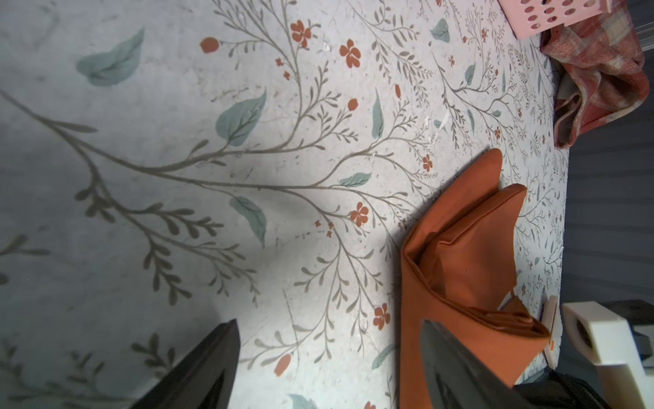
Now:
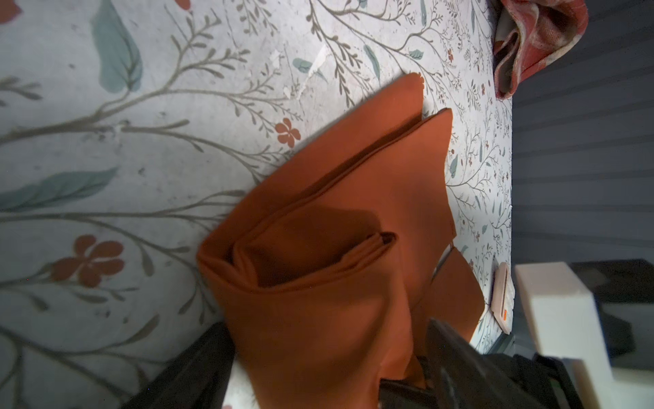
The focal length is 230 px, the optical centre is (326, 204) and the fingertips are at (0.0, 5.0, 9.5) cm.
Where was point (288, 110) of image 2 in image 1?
[429, 149]
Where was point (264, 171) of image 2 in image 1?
[416, 184]
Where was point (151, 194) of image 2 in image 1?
[378, 188]
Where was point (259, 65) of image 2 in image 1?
[420, 124]
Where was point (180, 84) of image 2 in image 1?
[393, 134]
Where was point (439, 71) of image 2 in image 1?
[511, 125]
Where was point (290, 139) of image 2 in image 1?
[428, 167]
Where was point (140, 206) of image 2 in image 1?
[375, 193]
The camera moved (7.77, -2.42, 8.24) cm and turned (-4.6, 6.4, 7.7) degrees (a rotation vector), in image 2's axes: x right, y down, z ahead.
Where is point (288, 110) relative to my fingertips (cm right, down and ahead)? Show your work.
In image 1: (429, 149)
Lens distortion: small
Without the rotation = (429, 149) rotated by (4.6, -6.4, -7.7) degrees = (392, 120)
Disparity in x = 392 - 288 = 104 px
Pixels from centre = 392 - 326 = 66 px
Depth = (focal length * move right - pixels from centre * move ahead) / disparity = (230 * 7.77 - 66 * 8.24) / 104 = (1787.1 - 543.84) / 104 = 1243.26 / 104 = 12.0 cm
Right of the camera ≈ -2.0 cm
Down from the camera ≈ -4.6 cm
From the fingertips = (right, down, depth) - fingertips = (-2.0, -4.6, 12.0) - (0.0, 5.0, 9.5) = (-2.0, -9.6, 2.5) cm
Between the fingers? no
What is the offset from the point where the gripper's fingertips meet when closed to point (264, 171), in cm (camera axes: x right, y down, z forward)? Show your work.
In image 1: (416, 184)
Lens distortion: small
Without the rotation = (416, 184) rotated by (4.6, -6.4, -7.7) degrees = (384, 156)
Disparity in x = 384 - 264 = 120 px
Pixels from centre = 384 - 326 = 58 px
Depth = (focal length * move right - pixels from centre * move ahead) / disparity = (230 * 7.77 - 58 * 8.24) / 120 = (1787.1 - 477.92) / 120 = 1309.18 / 120 = 10.9 cm
Right of the camera ≈ -2.9 cm
Down from the camera ≈ -1.4 cm
From the fingertips = (right, down, depth) - fingertips = (-2.9, -1.4, 10.9) - (0.0, 5.0, 9.5) = (-2.9, -6.4, 1.4) cm
Between the fingers? no
